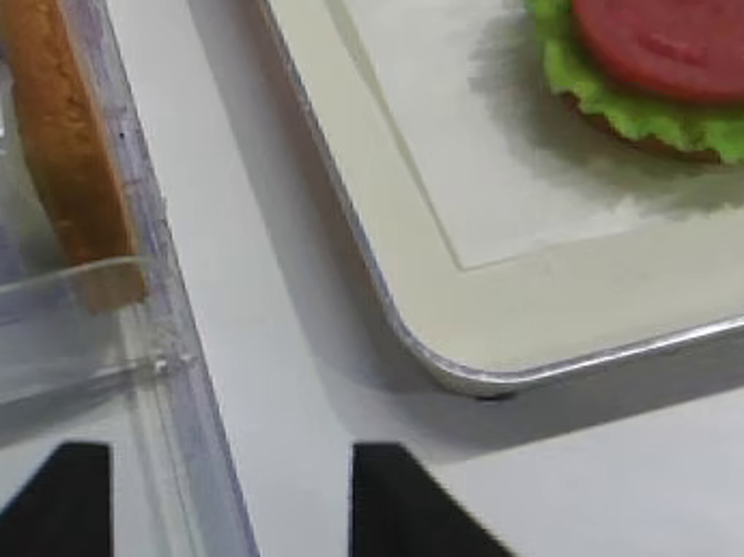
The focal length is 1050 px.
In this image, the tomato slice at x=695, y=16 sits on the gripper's right.
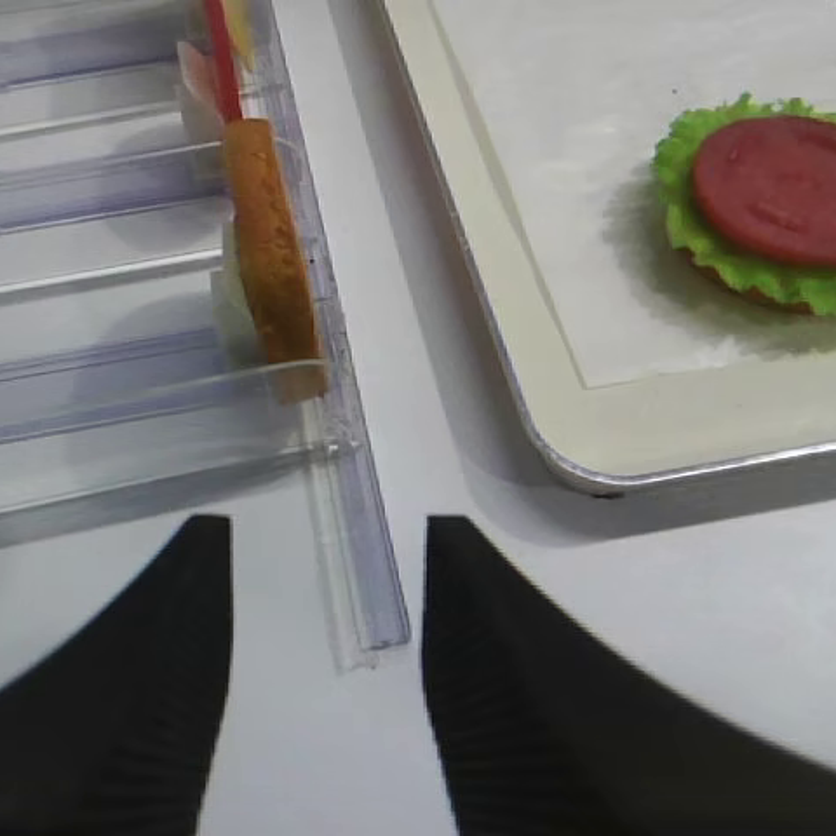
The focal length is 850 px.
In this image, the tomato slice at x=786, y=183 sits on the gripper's right.
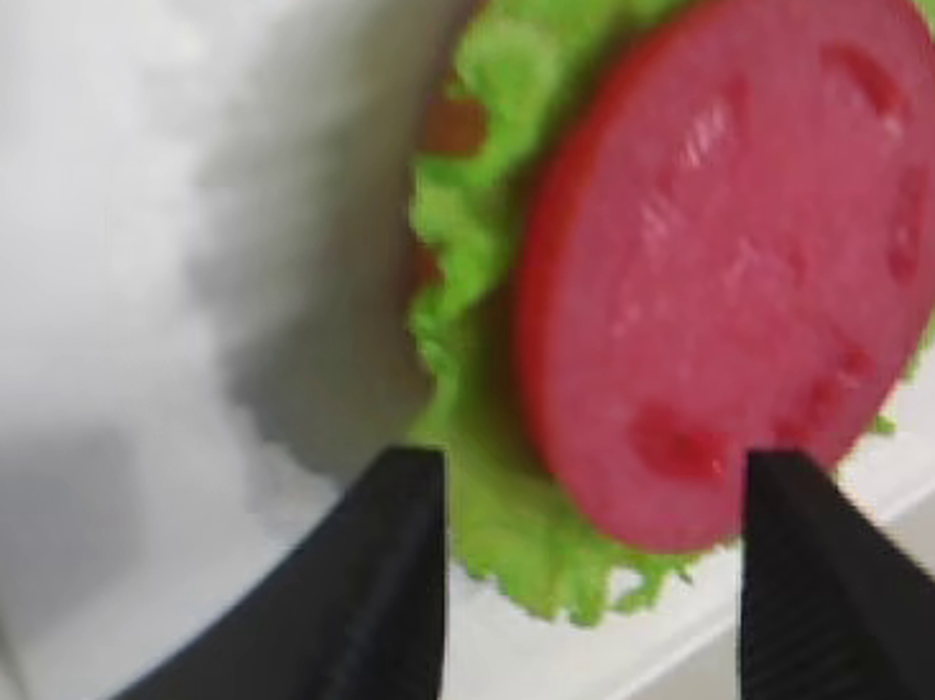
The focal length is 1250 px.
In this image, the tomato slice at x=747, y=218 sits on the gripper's right.
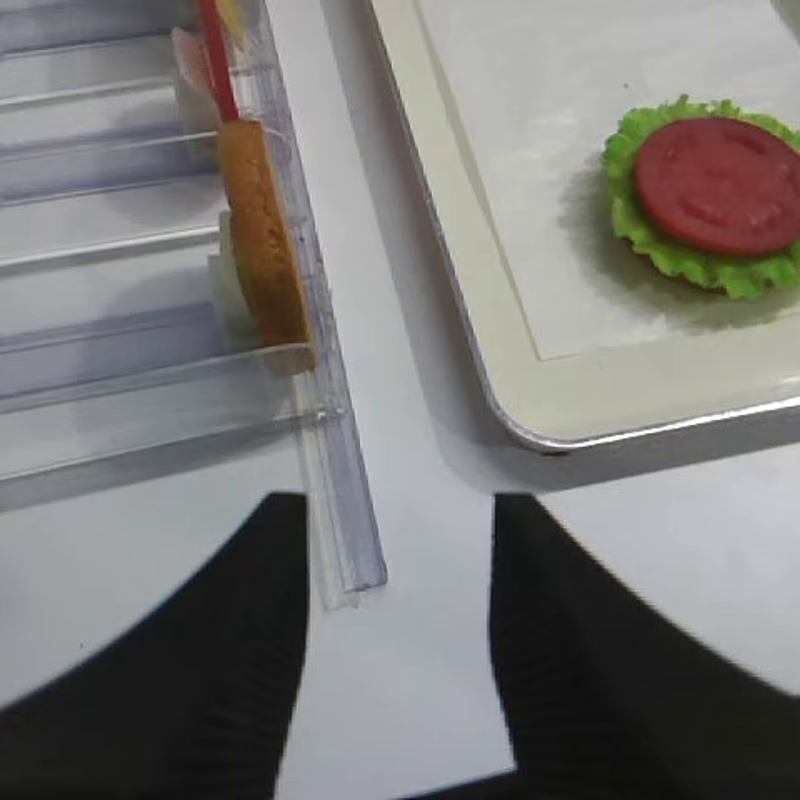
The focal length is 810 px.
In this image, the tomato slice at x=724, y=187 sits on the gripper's right.
